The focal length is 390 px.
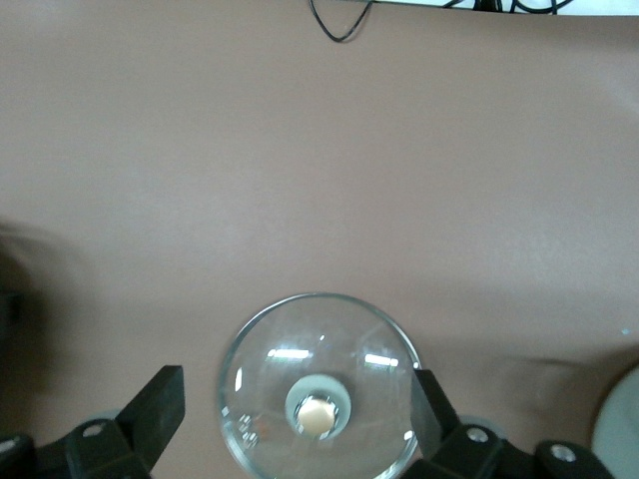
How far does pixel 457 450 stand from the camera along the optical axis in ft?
0.322

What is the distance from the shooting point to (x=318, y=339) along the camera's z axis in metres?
0.452

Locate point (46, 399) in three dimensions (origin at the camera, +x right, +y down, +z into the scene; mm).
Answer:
(-335, 189, 465)

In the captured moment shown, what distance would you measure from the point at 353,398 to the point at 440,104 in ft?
1.185

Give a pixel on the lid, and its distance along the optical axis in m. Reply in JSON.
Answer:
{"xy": [275, 349], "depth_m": 0.453}

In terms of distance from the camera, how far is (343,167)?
0.461m

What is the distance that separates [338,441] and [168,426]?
0.359 meters

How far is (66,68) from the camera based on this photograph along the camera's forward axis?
18.96 inches

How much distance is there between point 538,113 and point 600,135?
7.6 cm

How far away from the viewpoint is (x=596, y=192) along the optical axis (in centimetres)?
44.6

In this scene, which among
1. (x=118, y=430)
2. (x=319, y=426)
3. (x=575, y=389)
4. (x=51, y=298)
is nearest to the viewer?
(x=118, y=430)

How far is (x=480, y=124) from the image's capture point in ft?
1.495

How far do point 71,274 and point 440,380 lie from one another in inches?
18.15

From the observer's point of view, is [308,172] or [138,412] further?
[308,172]

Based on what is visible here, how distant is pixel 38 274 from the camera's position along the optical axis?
18.60 inches

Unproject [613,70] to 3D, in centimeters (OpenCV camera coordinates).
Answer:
(34.2, -20.4, 45.1)

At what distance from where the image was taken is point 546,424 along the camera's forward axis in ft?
1.433

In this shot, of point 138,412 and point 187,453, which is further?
point 187,453
